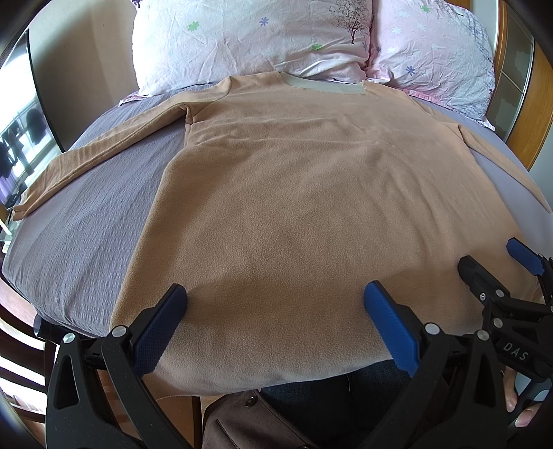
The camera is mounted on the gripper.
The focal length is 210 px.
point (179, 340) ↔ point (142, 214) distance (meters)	0.105
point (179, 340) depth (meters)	0.093
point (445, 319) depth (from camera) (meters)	0.093
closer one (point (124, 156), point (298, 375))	point (298, 375)
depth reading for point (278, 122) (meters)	0.220
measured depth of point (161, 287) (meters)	0.111
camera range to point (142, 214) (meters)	0.149
